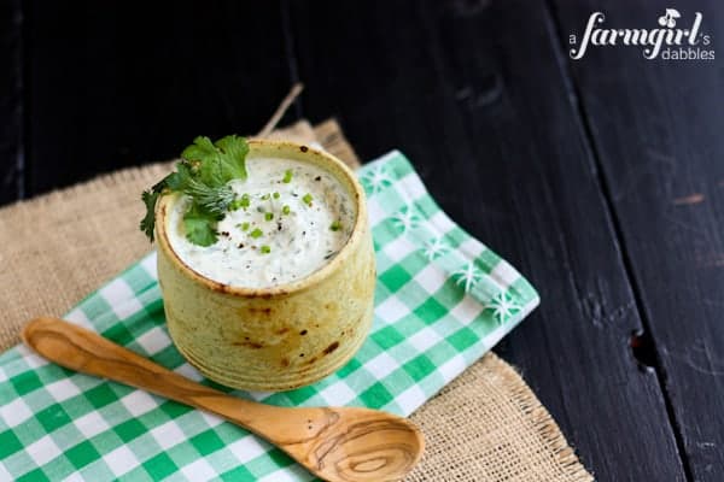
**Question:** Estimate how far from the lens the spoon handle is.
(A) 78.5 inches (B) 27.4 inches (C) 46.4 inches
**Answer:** B

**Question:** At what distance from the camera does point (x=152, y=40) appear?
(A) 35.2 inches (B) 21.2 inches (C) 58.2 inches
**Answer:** A

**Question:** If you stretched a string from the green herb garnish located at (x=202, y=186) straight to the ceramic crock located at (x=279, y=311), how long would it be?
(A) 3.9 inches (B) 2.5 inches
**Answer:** B

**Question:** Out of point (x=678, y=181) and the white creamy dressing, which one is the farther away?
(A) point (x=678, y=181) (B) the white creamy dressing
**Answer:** A

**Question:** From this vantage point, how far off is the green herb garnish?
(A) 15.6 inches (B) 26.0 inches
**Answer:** B

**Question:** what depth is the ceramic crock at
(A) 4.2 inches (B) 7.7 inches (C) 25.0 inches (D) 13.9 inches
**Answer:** C

